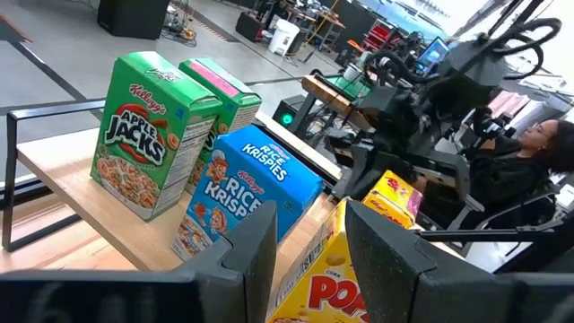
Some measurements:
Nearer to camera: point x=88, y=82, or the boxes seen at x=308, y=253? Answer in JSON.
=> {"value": "boxes seen at x=308, y=253"}
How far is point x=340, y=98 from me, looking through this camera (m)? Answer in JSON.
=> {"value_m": 1.71}
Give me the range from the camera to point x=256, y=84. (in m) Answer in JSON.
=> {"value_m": 3.59}
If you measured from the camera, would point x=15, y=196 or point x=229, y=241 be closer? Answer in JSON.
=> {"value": "point x=229, y=241"}
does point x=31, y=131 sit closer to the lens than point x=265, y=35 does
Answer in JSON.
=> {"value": true}
